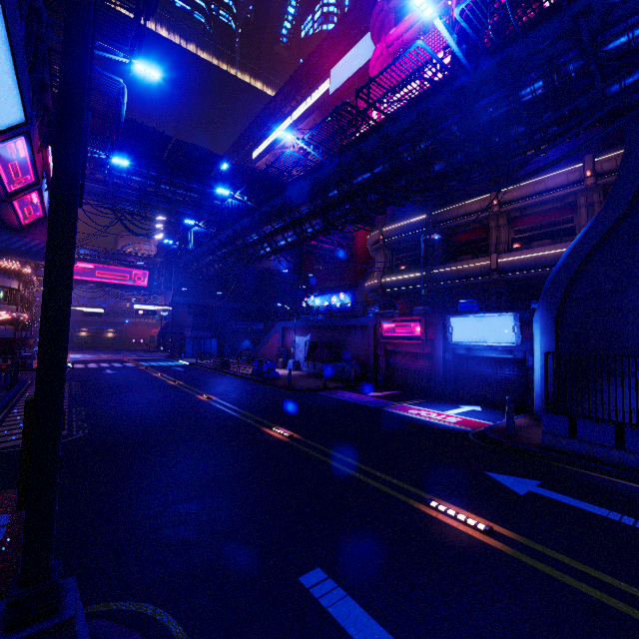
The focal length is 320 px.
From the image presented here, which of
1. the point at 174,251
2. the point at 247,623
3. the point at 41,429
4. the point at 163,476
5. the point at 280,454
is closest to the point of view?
the point at 41,429

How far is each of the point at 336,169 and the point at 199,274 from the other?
27954 mm

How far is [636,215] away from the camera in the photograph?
440 inches

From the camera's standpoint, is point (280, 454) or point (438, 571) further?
point (280, 454)

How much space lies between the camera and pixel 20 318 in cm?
2992

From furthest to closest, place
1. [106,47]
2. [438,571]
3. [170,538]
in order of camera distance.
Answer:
[106,47] → [170,538] → [438,571]

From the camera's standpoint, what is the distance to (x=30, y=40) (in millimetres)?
9227

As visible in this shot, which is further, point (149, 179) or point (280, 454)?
point (149, 179)

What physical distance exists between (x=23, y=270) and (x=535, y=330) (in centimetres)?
4103

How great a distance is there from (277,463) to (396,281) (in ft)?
73.3

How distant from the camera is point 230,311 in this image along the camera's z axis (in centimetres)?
4747

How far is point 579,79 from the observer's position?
32.4 feet

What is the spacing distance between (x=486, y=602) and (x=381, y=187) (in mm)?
15917

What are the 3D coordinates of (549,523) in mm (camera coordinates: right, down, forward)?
(4145, 3677, 5754)

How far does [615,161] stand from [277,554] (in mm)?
23564

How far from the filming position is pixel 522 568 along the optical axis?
458cm

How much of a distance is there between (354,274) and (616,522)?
39.7 meters

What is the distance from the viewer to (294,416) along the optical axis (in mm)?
13070

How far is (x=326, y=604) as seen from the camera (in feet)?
12.7

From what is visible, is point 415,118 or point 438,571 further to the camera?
point 415,118

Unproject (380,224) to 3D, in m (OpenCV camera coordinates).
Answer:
(6.01, -9.33, 31.27)

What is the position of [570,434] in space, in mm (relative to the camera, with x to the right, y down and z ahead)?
(7116, 3268, 9055)

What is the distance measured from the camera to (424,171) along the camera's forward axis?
48.2 ft
